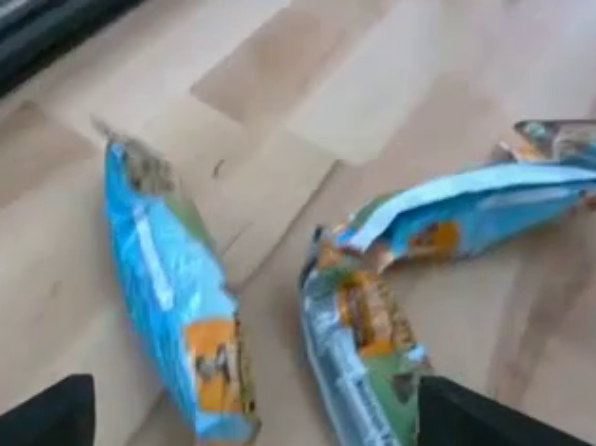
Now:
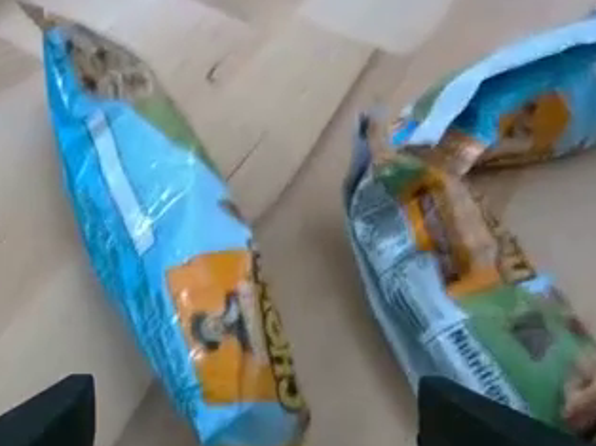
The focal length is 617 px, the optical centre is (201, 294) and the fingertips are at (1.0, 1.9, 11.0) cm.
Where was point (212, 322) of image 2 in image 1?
[208, 363]
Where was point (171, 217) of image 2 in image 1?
[186, 290]
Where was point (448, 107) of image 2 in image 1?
[375, 226]
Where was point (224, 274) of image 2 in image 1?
[218, 333]
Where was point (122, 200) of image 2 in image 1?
[153, 271]
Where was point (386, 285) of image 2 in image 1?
[319, 345]
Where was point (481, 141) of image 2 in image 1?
[395, 250]
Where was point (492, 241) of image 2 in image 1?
[389, 324]
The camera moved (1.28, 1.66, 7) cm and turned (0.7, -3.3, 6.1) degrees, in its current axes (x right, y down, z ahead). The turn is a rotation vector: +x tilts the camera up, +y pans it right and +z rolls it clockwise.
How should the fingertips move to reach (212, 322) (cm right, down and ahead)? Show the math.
In image 1: (208, 363)
Lens distortion: small
With the camera's turn undone = (208, 363) rotated by (-0.7, 3.3, -6.1) degrees = (251, 368)
Parallax in y = 368 - 322 = 46 px
Pixels from centre = 368 - 294 = 74 px
Depth = (focal length * move down - pixels from centre * move ahead) / parallax = (617 * 1.66 - 74 * 7) / 46 = (1024.22 - 518) / 46 = 506.22 / 46 = 11.0 cm
Right of the camera = (x - centre x) * depth / focal length = (212 - 201) * 11.0 / 617 = 0.2 cm
Down from the camera = (y - centre y) * depth / focal length = (322 - 294) * 11.0 / 617 = 0.5 cm
Offset = (right, down, depth) - fingertips = (0.2, 0.5, 11.0) - (1.0, 1.9, 11.0) = (-0.8, -1.4, 0.0) cm
Between the fingers? maybe
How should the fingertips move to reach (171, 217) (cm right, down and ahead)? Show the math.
In image 1: (186, 290)
Lens distortion: small
With the camera's turn undone = (186, 290) rotated by (-0.7, 3.3, -6.1) degrees = (222, 297)
Parallax in y = 297 - 217 = 80 px
Pixels from centre = 297 - 294 = 3 px
Depth = (focal length * move down - pixels from centre * move ahead) / parallax = (617 * 1.66 - 3 * 7) / 80 = (1024.22 - 21) / 80 = 1003.22 / 80 = 12.5 cm
Right of the camera = (x - centre x) * depth / focal length = (171 - 201) * 12.5 / 617 = -0.6 cm
Down from the camera = (y - centre y) * depth / focal length = (217 - 294) * 12.5 / 617 = -1.6 cm
Offset = (right, down, depth) - fingertips = (-0.6, -1.6, 12.5) - (1.0, 1.9, 11.0) = (-1.6, -3.5, 1.5) cm
Between the fingers? no
